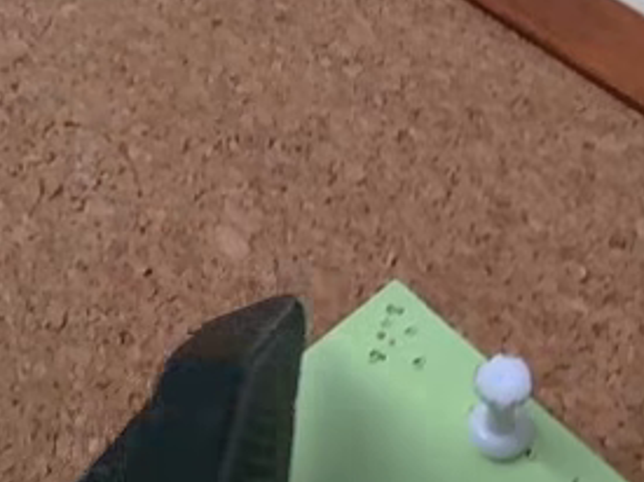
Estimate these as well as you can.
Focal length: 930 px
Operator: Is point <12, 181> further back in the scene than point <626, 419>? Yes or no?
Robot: Yes.
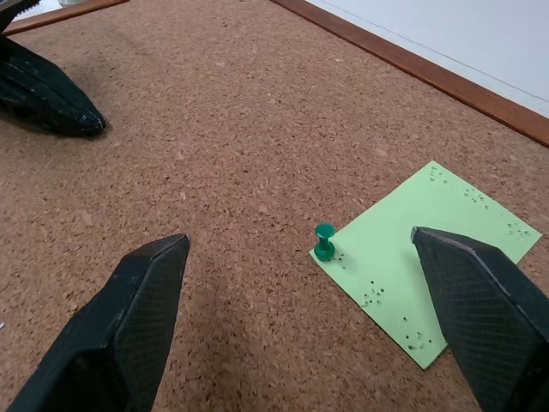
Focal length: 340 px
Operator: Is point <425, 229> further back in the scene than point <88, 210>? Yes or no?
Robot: No.
